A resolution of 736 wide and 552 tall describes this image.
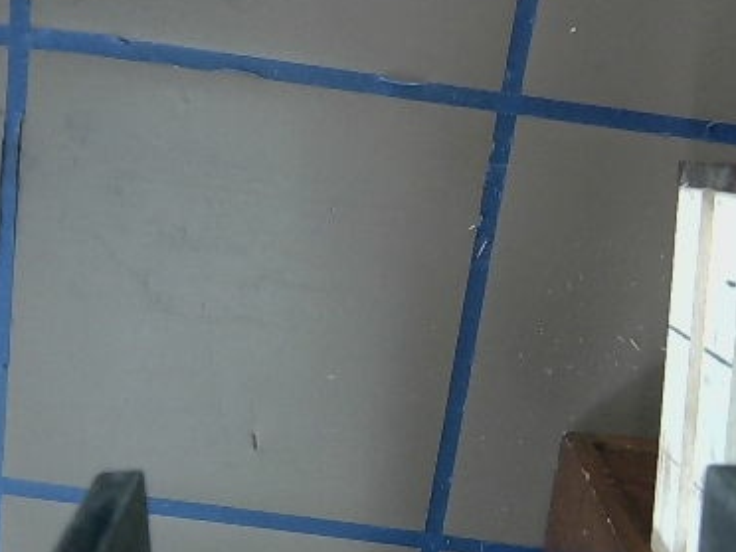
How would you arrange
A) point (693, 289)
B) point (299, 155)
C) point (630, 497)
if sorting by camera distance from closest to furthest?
point (693, 289) → point (630, 497) → point (299, 155)

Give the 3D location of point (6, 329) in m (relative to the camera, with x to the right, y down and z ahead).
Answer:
(-0.183, 0.027, 0.463)

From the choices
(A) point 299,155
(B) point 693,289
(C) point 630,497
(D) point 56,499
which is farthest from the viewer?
(D) point 56,499

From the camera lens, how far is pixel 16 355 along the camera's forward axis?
0.466 m

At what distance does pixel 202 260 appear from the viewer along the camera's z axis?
0.458m

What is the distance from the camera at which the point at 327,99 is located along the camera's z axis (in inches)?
17.48

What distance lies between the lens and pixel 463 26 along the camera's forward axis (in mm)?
439

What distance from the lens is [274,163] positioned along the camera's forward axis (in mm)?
449

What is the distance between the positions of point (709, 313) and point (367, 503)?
212 mm

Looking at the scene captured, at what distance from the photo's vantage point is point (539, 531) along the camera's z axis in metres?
0.493

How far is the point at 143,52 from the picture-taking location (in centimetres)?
43.7

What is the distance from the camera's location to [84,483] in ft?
1.571

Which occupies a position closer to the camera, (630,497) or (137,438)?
(630,497)

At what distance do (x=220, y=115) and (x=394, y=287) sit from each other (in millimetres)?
121

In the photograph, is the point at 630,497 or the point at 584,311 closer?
the point at 630,497

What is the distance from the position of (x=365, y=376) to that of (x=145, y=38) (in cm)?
20.0

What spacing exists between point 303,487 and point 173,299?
0.120 meters

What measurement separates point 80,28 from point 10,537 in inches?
10.51

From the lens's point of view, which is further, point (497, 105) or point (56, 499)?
point (56, 499)

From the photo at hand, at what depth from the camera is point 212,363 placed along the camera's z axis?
0.469 m

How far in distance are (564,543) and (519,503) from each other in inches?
1.51

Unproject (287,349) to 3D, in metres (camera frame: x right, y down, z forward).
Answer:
(-0.041, 0.037, 0.468)

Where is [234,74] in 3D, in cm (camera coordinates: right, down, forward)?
(-6.5, -9.8, 44.1)
